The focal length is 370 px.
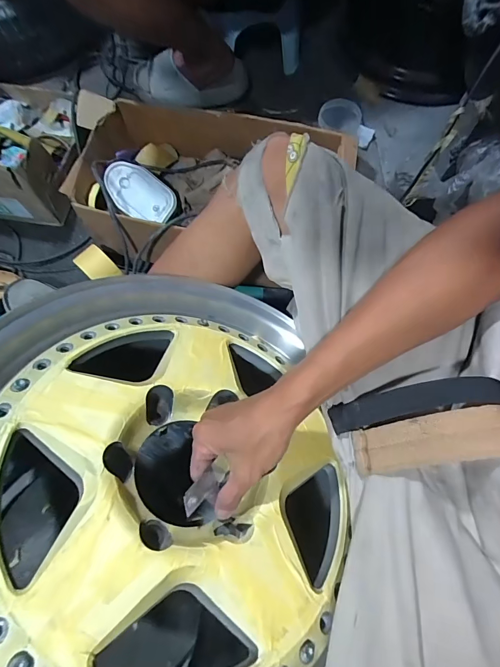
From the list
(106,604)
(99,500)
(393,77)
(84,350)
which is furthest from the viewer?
(393,77)

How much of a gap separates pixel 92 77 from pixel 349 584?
1132mm

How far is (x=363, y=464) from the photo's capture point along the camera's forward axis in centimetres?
31.6

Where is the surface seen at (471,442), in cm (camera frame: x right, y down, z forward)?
(16.0, 7.8, 26.6)

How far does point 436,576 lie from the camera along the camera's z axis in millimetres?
268

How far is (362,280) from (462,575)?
26.1 cm

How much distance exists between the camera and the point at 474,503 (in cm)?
29.9

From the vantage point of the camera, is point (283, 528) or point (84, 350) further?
point (84, 350)

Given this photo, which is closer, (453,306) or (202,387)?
(453,306)

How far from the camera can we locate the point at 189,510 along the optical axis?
339 millimetres

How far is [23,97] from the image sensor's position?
32.96 inches

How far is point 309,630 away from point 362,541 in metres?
0.101

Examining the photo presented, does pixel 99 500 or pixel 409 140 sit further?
pixel 409 140

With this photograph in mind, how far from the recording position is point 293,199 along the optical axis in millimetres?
379

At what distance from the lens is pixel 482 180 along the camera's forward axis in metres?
0.596

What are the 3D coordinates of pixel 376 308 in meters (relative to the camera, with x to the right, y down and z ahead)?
(0.104, -0.020, 0.304)

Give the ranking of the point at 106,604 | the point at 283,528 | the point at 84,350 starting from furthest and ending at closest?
the point at 84,350, the point at 283,528, the point at 106,604

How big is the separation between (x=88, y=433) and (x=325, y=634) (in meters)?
0.274

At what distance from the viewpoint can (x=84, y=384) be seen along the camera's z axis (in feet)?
1.202

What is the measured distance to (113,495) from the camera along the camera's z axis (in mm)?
313

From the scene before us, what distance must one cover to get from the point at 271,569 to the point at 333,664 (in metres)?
0.093

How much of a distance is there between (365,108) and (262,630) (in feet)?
3.281

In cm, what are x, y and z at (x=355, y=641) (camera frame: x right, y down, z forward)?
(7.1, 20.7, 24.8)
